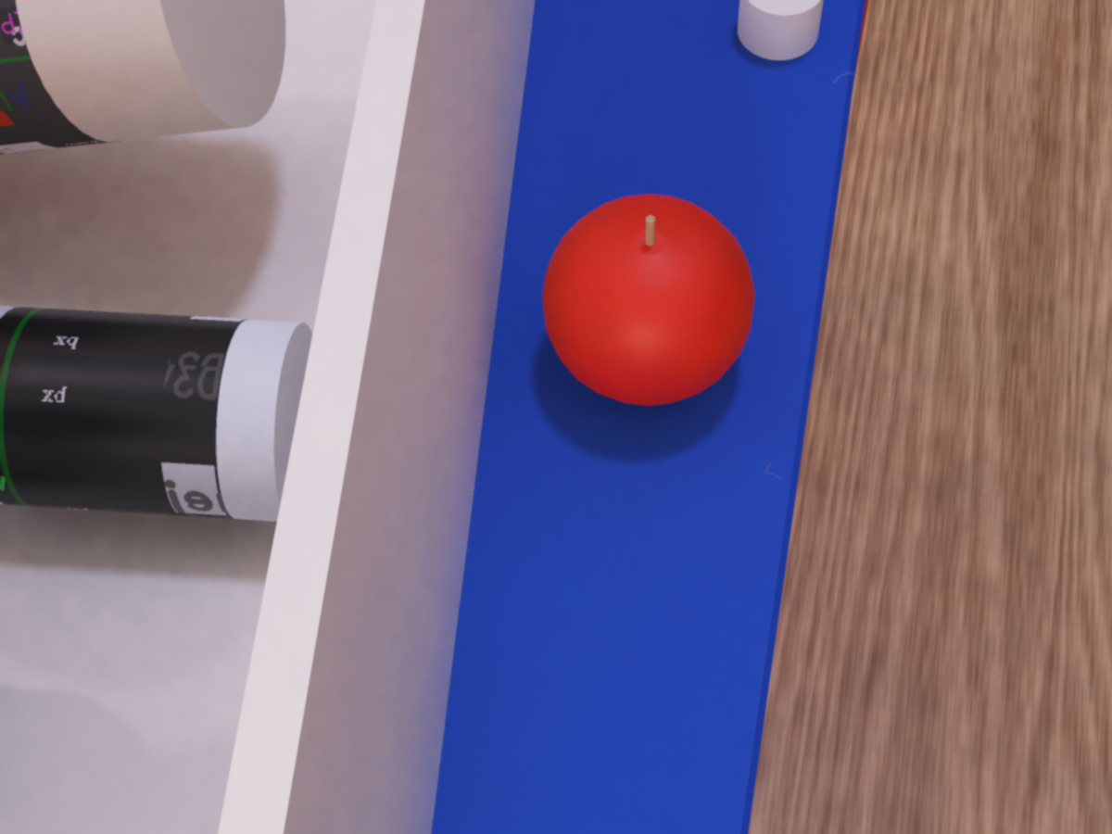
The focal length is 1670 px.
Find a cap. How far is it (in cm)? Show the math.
Location: (778, 27)
Edges: (738, 30), (818, 30)
Size in pixels = 818 − 738 = 80 px
Physical size ≈ 2.6 cm
Distance = focal length × physical size ÷ size in pixels = 1670 × 2.6 ÷ 80 = 54.3 cm
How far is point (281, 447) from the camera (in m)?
0.435
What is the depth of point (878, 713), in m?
1.090
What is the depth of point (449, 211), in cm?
39.4
